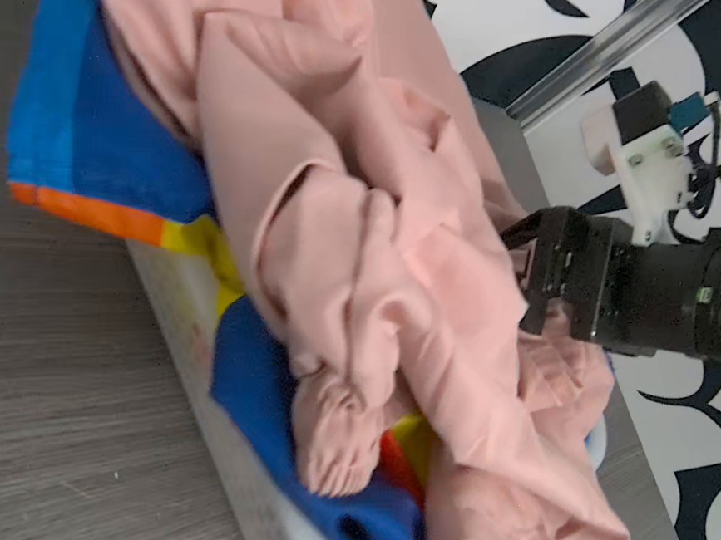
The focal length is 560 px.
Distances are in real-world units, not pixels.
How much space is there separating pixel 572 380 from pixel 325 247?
0.187 metres

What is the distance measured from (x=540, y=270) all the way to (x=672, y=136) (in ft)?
0.349

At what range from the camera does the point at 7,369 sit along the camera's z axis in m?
0.242

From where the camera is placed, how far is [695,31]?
2.336 feet

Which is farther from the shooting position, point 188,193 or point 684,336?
point 684,336

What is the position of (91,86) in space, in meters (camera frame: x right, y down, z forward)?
(-0.101, -0.063, 0.207)

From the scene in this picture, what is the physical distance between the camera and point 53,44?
0.680ft

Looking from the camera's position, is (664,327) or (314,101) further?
(664,327)

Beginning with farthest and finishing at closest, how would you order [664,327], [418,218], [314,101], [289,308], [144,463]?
[664,327]
[144,463]
[314,101]
[418,218]
[289,308]

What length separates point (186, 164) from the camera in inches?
8.58

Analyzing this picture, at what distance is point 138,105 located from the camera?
8.58 inches

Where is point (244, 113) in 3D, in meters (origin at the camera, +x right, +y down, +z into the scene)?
(-0.042, -0.051, 0.205)

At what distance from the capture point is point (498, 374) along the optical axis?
0.223m

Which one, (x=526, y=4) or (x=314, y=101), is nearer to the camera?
(x=314, y=101)

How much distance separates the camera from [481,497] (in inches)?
8.88

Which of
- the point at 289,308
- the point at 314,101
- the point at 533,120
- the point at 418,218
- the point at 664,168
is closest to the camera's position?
the point at 289,308

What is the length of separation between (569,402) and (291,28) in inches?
8.65

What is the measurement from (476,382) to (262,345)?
0.082 meters

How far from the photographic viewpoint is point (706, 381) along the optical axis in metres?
0.677

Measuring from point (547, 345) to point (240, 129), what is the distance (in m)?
0.206

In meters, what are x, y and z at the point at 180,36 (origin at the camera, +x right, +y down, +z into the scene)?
(-0.070, -0.083, 0.220)

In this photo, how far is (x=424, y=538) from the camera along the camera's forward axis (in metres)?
0.222

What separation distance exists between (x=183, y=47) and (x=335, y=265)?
0.343ft
